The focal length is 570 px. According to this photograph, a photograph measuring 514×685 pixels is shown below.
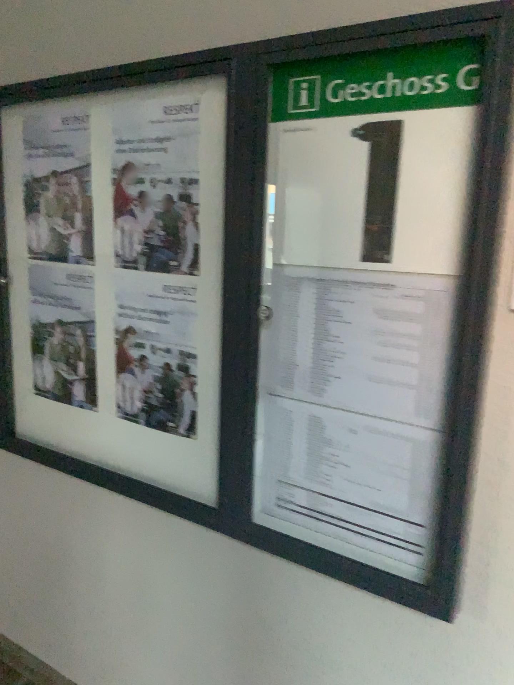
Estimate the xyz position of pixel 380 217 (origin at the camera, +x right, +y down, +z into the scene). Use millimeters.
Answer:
(248, -236, 1137)

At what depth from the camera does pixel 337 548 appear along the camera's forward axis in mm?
1292

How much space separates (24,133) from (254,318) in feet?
3.24

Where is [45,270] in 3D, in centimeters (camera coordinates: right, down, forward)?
(-64, -20, 174)

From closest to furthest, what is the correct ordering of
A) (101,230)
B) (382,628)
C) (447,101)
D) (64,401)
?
(447,101)
(382,628)
(101,230)
(64,401)

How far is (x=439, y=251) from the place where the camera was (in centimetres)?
108

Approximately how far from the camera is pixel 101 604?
1.82 meters

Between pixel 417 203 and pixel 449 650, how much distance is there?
0.92 m

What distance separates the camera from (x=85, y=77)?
1506 millimetres

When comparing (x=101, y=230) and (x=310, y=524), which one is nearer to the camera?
(x=310, y=524)

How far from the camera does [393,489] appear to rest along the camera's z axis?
121 centimetres

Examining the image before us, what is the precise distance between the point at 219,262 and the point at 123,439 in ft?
2.07

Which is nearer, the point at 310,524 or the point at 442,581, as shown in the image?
the point at 442,581

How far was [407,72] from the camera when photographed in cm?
107

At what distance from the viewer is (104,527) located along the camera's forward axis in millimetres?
1764

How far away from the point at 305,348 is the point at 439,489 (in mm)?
403

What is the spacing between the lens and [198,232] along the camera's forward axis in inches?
55.0

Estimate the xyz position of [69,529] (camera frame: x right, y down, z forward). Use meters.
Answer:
(-0.61, 0.64, 1.87)

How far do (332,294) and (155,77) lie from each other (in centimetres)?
69

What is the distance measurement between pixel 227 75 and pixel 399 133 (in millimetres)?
415

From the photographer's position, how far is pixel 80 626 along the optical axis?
1898mm

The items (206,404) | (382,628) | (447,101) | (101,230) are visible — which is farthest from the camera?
(101,230)

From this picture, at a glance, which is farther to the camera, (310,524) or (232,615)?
(232,615)
